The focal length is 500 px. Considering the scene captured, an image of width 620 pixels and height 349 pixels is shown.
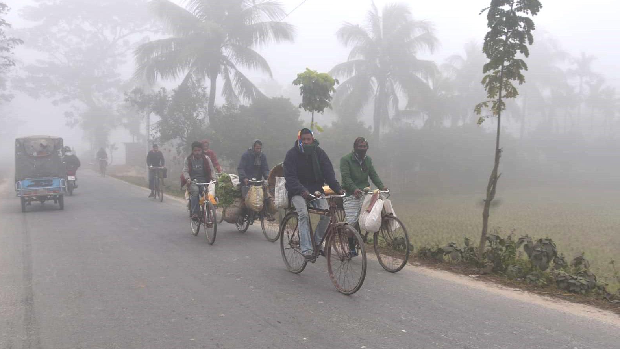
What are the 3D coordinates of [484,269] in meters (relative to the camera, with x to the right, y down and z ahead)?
(2.52, 1.38, 7.11)

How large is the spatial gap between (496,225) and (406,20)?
19733 millimetres

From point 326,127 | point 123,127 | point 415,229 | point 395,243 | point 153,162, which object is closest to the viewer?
point 395,243

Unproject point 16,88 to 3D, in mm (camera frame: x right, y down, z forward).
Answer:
(-30061, -8745, 51485)

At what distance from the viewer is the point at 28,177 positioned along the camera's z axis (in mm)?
14980

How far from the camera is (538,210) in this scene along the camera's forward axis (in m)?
22.3

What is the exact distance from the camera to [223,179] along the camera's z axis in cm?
986

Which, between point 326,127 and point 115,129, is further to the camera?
point 115,129

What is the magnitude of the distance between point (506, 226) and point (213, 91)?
54.3ft

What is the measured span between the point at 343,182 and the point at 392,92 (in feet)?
86.9

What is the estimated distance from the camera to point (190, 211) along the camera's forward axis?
33.4 ft

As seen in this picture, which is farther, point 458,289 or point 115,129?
point 115,129

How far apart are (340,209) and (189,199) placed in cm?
419

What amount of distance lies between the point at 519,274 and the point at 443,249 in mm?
1328

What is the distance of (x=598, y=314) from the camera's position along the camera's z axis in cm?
531

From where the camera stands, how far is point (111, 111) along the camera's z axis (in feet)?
179

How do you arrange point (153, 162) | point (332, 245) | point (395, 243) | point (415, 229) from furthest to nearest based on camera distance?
1. point (153, 162)
2. point (415, 229)
3. point (395, 243)
4. point (332, 245)

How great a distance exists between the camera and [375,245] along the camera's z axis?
720cm

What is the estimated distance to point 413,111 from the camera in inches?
1357

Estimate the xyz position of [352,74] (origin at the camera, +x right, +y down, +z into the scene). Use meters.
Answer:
(2.85, -6.67, 33.34)

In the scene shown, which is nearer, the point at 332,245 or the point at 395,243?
the point at 332,245

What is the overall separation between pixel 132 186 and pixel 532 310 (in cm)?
2226

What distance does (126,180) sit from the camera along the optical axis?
29554 millimetres
